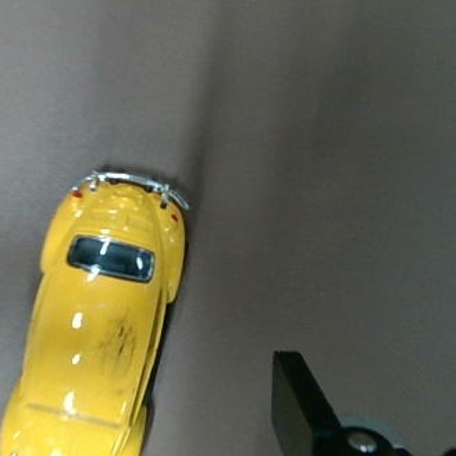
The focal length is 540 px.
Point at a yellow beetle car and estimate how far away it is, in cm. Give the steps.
Location: (111, 260)
Edges: (32, 317), (158, 346)
Apparent size = √((158 - 32)² + (346 - 317)²) = 129 px
Actual size ≈ 4.2 cm
Distance = focal length × actual size / apparent size = 540 × 4.2 / 129 = 17.6 cm
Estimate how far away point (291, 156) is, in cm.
19.2
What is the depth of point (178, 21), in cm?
19.0
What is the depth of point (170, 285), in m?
0.18
